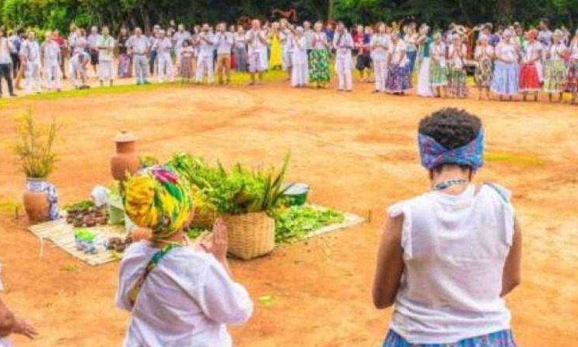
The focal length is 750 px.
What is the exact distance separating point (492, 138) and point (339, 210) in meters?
5.00

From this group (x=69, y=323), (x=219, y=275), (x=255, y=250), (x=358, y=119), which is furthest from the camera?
(x=358, y=119)

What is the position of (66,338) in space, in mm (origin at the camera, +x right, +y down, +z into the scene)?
(-1611, 1194, 5720)

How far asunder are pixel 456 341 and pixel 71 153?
10.4 meters

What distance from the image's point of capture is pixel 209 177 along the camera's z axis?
734 cm

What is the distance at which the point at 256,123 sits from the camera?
47.7 ft

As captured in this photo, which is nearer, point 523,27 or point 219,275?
point 219,275

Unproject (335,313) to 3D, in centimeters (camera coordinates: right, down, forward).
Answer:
(36, 109, 591)

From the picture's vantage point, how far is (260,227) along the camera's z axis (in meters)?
7.09

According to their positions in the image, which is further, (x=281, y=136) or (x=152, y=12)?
(x=152, y=12)

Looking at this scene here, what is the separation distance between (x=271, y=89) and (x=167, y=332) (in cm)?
1753

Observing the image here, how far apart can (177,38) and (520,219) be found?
17.0 m

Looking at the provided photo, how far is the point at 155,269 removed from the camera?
9.62 ft

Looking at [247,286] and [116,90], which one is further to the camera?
[116,90]

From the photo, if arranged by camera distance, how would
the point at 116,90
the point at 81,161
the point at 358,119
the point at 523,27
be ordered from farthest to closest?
the point at 523,27 > the point at 116,90 > the point at 358,119 > the point at 81,161

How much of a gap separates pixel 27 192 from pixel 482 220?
6.89 metres

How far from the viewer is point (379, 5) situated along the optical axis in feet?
94.7

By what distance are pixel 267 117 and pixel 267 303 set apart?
9.35 meters

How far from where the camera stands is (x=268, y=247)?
7.23 m

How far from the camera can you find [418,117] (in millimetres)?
15215

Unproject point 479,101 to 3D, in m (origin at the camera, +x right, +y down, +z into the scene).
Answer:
(4.41, -1.66, 17.17)

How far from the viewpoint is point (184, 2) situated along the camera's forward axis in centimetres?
3073

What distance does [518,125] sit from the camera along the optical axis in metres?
13.8
